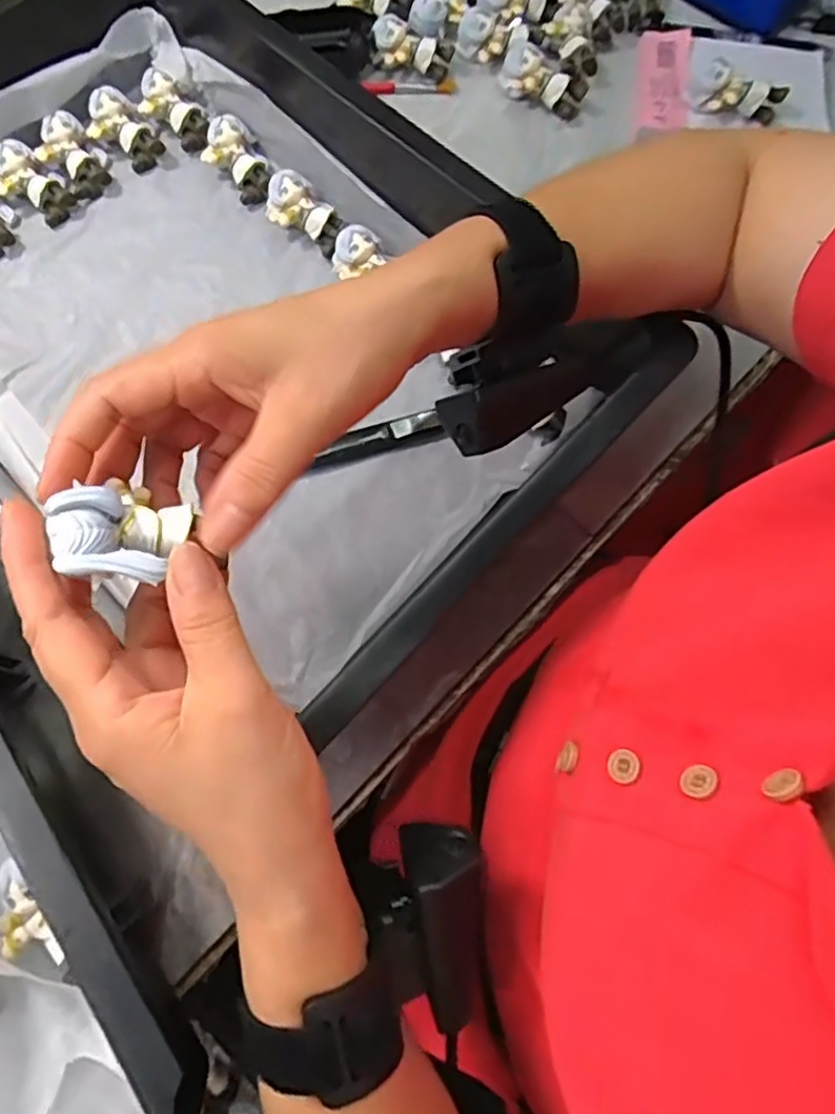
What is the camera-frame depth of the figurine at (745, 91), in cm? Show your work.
Edges: (694, 90), (772, 123)
Physical size parallel to the image plane ~ 5.9 cm
Size in the image = sqrt((772 - 694)**2 + (123 - 90)**2) = 85 px
Focal length ~ 680 px
Distance from the camera = focal length * physical size / size in the image = 680 * 5.9 / 85 = 47.2 cm
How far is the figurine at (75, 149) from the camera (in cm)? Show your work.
Edges: (45, 116), (101, 194)
Physical size parallel to the image plane ~ 6.6 cm
Size in the image = sqrt((101 - 45)**2 + (194 - 116)**2) = 96 px
Distance from the camera = focal length * physical size / size in the image = 680 * 6.6 / 96 = 46.8 cm
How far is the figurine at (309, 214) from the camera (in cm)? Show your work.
Edges: (267, 185), (339, 233)
Physical size parallel to the image plane ~ 5.7 cm
Size in the image = sqrt((339 - 267)**2 + (233 - 185)**2) = 87 px
Distance from the camera = focal length * physical size / size in the image = 680 * 5.7 / 87 = 44.6 cm
